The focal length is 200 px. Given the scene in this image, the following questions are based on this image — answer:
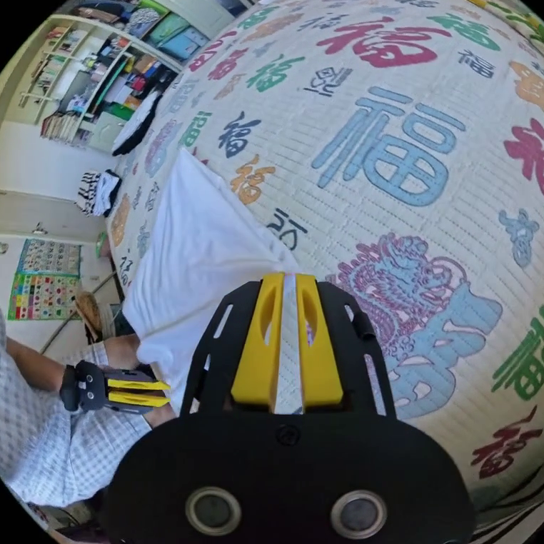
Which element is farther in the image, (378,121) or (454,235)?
(378,121)

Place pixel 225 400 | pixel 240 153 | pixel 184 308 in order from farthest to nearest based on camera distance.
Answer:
pixel 184 308
pixel 240 153
pixel 225 400

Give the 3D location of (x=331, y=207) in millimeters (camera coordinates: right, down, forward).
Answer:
(64, -72, 207)

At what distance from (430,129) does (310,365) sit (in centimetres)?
26.7

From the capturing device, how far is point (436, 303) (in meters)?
0.147

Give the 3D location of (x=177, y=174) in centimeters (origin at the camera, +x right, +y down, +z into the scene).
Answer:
(-19.9, -20.1, 36.9)

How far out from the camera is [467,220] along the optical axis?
0.132m

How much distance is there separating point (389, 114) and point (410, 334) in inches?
9.96

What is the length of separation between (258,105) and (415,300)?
0.374 metres

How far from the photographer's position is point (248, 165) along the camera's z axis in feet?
0.904

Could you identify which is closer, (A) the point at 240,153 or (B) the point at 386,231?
(B) the point at 386,231

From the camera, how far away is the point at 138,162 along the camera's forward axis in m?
0.589

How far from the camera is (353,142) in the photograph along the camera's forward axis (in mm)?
196

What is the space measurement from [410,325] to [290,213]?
0.181 meters

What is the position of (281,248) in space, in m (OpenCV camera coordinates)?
(0.011, -0.029, 0.237)

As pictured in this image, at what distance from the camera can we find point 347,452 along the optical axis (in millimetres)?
36

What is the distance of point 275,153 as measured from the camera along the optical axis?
0.826ft

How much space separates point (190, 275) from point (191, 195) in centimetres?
14.2

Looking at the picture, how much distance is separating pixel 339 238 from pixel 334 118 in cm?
16.5

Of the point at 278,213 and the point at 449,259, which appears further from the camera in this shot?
the point at 278,213

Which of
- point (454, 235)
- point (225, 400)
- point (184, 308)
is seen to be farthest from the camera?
point (184, 308)

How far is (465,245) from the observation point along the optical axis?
0.133m

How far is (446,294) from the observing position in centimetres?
14.2
